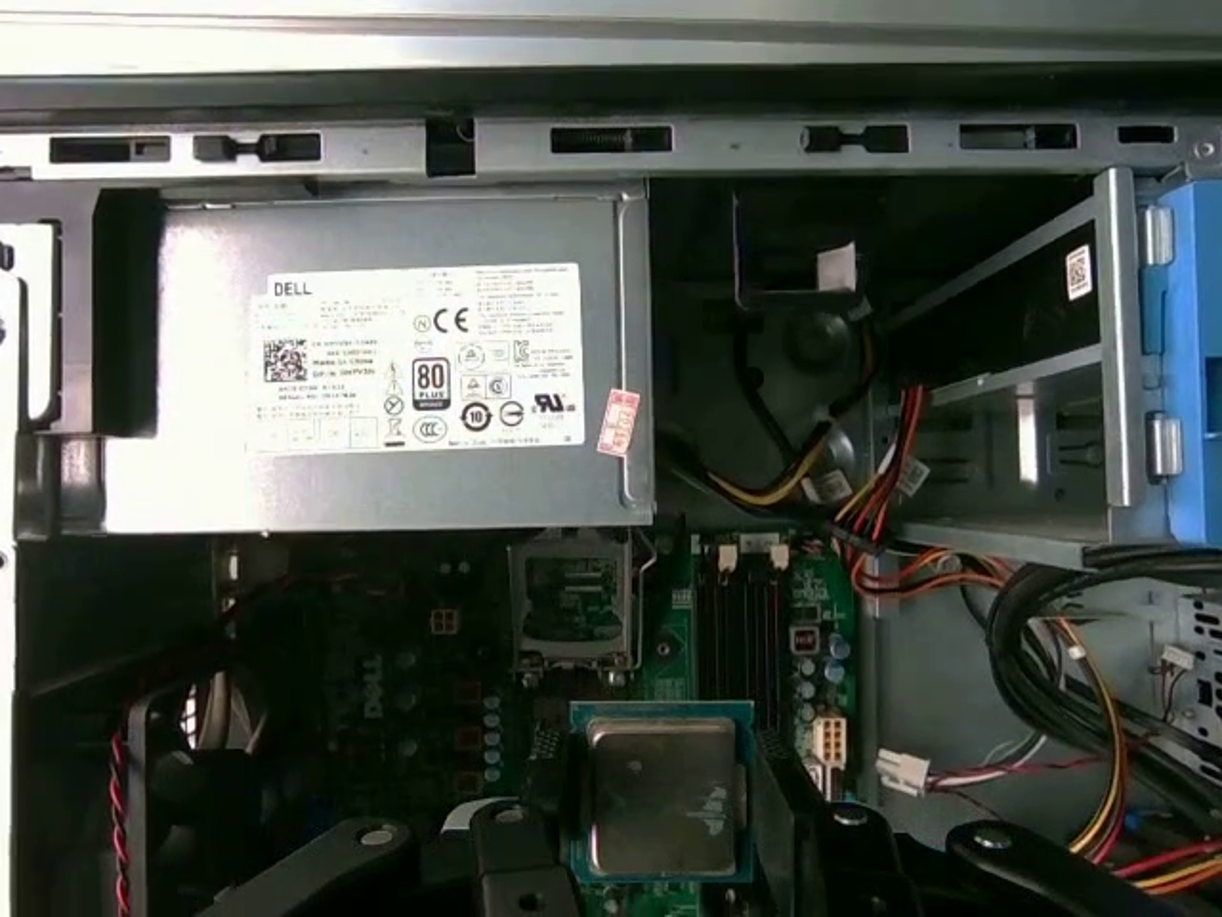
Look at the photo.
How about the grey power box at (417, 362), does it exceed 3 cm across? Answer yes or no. Yes
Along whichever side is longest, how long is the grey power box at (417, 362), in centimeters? 11.4 cm
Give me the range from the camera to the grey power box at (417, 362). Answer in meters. 0.175 m
